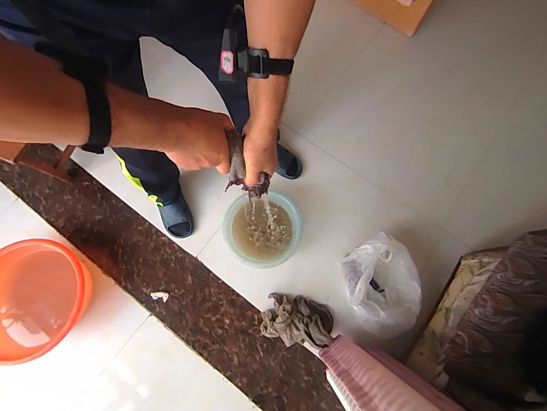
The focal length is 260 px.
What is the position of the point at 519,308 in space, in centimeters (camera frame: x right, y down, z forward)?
(65.7, 27.5, 68.7)

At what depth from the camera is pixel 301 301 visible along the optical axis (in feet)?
3.38

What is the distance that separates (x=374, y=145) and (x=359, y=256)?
0.89 meters

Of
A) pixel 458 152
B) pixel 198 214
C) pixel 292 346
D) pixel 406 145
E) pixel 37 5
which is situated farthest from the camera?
pixel 406 145

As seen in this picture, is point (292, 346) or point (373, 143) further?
point (373, 143)

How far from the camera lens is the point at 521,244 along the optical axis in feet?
2.51

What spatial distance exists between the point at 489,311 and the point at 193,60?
3.343 ft

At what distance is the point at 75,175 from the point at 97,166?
10.9 centimetres

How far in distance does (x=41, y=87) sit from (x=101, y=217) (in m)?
1.06

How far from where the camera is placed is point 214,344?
0.99 meters

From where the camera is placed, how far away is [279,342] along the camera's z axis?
100.2 centimetres

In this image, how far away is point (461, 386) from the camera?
667 millimetres

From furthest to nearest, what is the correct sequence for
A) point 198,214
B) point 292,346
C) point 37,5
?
point 198,214, point 292,346, point 37,5

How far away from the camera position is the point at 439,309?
0.95m

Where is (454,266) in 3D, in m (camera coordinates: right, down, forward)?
(0.732, 0.248, 1.042)

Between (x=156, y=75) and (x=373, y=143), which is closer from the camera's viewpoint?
(x=156, y=75)

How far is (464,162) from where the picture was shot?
1304mm

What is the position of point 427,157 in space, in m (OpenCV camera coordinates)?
(0.885, -0.275, 1.478)

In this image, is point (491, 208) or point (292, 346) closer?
point (292, 346)

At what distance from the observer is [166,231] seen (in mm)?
1109

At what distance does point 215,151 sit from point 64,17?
281mm

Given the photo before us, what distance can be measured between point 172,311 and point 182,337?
10.7 cm

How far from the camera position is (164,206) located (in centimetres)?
107.6
